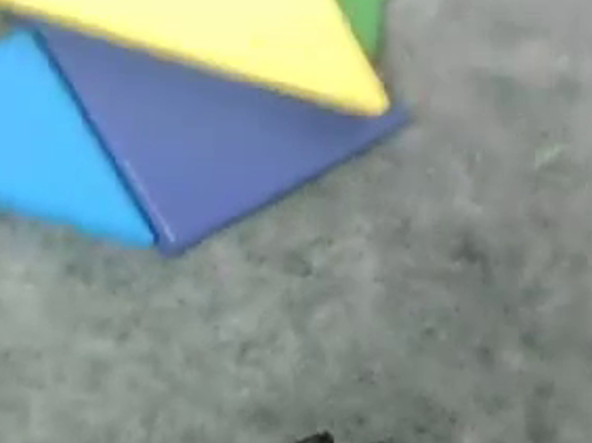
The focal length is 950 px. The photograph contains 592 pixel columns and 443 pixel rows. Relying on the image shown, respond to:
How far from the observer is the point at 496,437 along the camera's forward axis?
168 millimetres

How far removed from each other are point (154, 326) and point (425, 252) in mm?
49

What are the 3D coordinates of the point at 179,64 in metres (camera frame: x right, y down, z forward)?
(-0.017, -0.024, 0.149)

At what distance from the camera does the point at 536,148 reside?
0.18m

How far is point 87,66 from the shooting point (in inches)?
5.65

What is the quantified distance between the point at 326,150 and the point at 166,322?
0.123ft

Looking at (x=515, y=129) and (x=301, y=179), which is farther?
(x=515, y=129)

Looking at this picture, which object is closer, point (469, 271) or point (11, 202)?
point (11, 202)

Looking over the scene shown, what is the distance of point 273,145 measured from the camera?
0.15 metres

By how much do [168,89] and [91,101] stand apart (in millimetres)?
12

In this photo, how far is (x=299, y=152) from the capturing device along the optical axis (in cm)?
15.3

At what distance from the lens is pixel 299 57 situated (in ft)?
0.48

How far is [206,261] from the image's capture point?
0.15m

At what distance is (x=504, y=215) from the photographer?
0.17 meters

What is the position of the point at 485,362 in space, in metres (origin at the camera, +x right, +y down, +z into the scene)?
(0.034, 0.025, 0.169)

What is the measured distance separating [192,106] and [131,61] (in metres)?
0.01

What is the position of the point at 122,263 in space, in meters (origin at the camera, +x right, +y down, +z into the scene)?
(-0.026, 0.007, 0.149)

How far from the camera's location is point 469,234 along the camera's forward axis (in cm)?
17.1

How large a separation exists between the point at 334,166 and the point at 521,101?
0.04m

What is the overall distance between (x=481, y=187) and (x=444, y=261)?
0.02 metres

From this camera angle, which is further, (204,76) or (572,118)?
(572,118)
